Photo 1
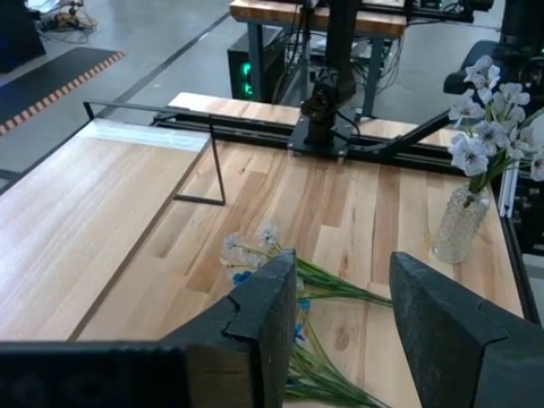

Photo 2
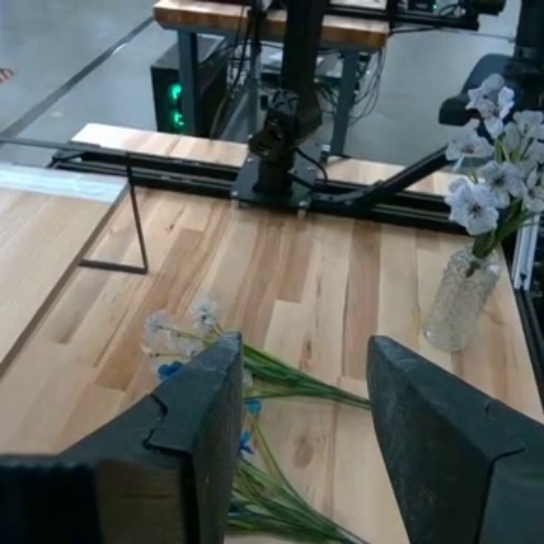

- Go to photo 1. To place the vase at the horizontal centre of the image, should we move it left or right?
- Left.
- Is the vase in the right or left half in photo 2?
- Right.
